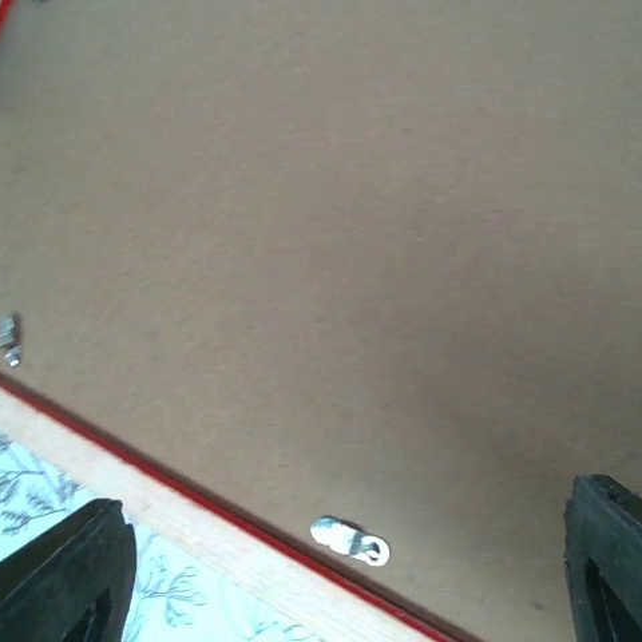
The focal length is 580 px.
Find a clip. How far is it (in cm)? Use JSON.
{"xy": [351, 543], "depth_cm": 17.9}
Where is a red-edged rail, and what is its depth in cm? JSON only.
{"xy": [146, 482], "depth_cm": 20.8}
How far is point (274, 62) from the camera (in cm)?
23.0
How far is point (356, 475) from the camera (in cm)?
18.4
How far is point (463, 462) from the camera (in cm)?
17.3
